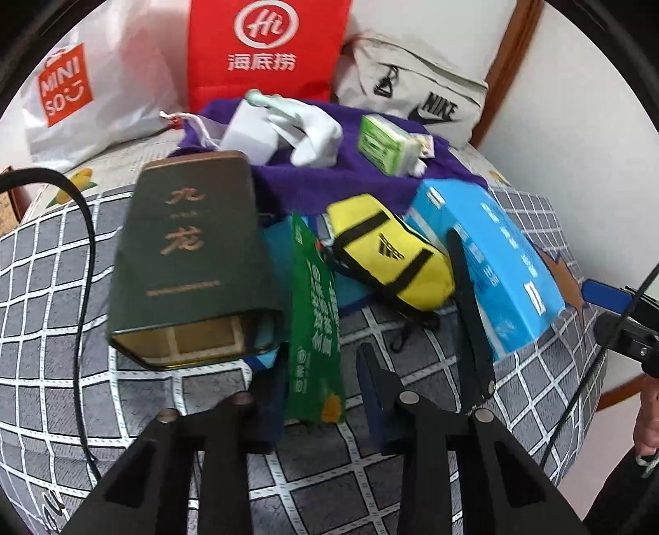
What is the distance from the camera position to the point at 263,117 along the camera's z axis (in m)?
0.21

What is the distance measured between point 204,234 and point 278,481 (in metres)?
0.13

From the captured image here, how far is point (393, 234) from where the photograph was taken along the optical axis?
19.2 centimetres

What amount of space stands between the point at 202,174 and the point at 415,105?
0.38 m

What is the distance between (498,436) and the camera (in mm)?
52

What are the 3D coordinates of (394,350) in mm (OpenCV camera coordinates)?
(45, 42, 157)

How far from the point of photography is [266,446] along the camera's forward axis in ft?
0.21

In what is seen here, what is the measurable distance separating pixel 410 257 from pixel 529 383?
0.17m

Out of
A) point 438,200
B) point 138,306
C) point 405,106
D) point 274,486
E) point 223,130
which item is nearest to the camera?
point 138,306

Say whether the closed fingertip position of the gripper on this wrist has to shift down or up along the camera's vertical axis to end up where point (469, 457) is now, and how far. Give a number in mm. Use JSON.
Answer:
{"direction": "down", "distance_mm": 17}

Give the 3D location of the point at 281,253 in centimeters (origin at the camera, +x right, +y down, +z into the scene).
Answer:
(-3.2, -2.4, 18.3)

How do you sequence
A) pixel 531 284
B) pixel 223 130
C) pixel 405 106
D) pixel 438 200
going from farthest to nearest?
pixel 405 106
pixel 223 130
pixel 438 200
pixel 531 284

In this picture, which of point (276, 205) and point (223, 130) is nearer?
point (276, 205)

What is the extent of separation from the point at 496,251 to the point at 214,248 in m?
0.18

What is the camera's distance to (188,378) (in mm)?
121

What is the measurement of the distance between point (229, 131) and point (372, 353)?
0.21 metres

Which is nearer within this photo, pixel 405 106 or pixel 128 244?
pixel 128 244

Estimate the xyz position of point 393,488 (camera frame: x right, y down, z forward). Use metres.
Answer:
(0.040, 0.118, 0.109)

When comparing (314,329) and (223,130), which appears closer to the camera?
(314,329)

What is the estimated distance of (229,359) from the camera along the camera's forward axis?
0.14 meters

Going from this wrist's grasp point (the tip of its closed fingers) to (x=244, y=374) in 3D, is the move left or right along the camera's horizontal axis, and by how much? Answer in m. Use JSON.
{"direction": "left", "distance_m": 0.046}

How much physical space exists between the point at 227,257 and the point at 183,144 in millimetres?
173

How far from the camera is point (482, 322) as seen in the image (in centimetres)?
16.4

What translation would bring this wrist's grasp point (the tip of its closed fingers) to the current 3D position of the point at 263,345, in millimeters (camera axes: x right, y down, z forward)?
(-35, -1, 9)

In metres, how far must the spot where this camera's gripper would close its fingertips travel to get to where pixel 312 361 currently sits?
0.02

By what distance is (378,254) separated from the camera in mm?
178

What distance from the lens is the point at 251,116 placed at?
20.2cm
